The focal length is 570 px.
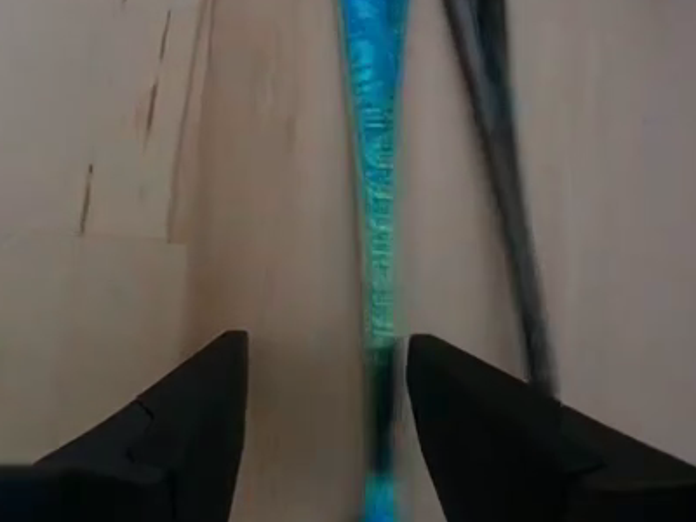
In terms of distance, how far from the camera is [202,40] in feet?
0.355

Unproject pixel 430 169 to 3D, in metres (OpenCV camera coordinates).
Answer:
(0.017, -0.019, 0.119)

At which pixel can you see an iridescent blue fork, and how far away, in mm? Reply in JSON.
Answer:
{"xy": [374, 261], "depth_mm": 115}

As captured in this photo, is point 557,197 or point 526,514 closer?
point 526,514

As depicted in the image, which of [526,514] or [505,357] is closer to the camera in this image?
[526,514]

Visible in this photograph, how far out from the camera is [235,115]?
109 mm

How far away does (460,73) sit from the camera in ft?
0.402

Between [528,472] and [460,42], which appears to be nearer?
[528,472]

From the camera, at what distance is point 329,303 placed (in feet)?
0.368

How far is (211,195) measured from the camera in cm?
10.7

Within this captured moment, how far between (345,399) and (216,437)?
0.131ft

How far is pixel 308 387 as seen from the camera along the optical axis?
4.33 inches

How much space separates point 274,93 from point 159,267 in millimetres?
41

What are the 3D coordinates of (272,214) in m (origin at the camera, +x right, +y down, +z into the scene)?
(-0.015, -0.009, 0.110)

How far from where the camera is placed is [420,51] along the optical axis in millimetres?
120

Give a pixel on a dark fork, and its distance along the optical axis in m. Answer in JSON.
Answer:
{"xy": [489, 140], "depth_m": 0.122}

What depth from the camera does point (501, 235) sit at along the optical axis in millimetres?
123

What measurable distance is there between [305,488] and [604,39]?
0.117 metres

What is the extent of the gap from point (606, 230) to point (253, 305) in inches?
3.11
